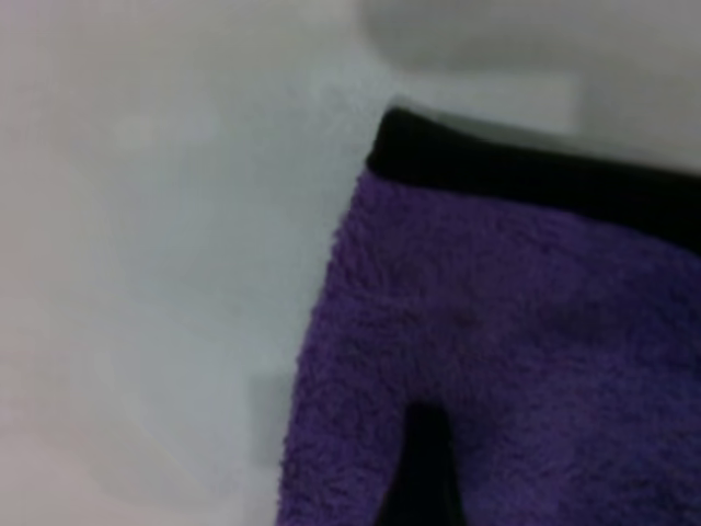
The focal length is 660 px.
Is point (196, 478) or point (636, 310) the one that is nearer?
point (636, 310)

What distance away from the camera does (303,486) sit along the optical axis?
0.137 meters

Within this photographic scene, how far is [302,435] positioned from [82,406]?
4.9cm

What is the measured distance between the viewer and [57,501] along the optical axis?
15.1 centimetres

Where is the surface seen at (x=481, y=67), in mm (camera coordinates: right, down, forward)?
(24, -36, 119)

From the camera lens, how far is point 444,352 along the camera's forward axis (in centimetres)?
12.7

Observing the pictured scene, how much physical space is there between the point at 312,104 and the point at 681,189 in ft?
0.221

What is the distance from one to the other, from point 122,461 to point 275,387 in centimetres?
3.9

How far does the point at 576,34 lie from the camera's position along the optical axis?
0.117 meters

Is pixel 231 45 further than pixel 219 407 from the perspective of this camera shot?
No

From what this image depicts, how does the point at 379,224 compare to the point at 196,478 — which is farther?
the point at 196,478

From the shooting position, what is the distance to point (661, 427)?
12.6cm

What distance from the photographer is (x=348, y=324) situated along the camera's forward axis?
129mm

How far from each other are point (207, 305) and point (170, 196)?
2.3 centimetres

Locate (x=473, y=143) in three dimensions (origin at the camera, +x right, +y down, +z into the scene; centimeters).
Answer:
(2.3, -2.3, 12.1)

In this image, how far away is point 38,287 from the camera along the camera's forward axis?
0.137 meters

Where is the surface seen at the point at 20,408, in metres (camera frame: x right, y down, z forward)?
(-0.070, 0.030, 0.145)

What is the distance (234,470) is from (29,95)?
0.087 m

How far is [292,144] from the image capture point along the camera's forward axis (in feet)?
0.412

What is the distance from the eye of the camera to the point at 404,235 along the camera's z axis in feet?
0.406

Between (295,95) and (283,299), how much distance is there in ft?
0.131
